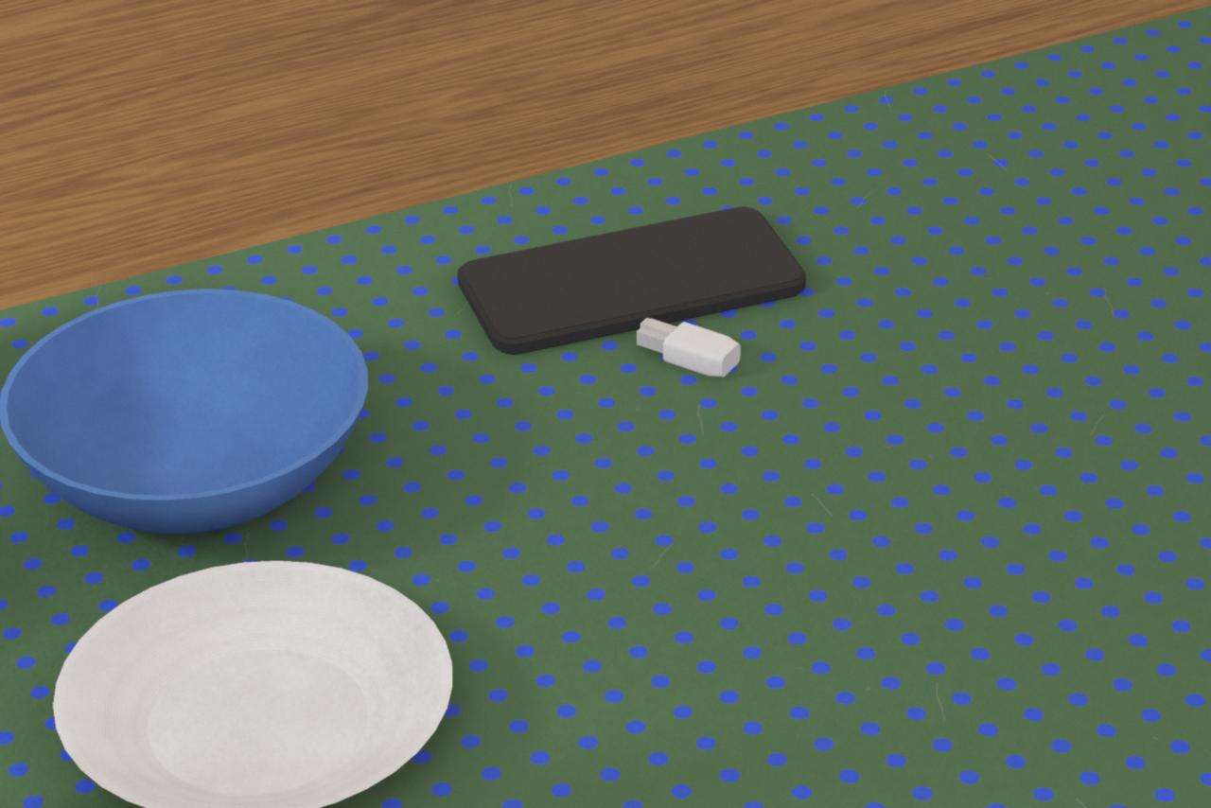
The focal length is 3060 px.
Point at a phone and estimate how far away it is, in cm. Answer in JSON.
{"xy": [629, 279], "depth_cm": 132.1}
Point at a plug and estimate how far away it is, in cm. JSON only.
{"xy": [691, 346], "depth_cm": 127.1}
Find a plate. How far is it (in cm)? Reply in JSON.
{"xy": [253, 688], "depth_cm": 111.0}
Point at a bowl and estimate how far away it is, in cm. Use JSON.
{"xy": [184, 407], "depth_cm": 125.1}
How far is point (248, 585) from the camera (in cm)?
113.8
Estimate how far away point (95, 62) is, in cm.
289.4
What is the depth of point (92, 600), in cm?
116.0
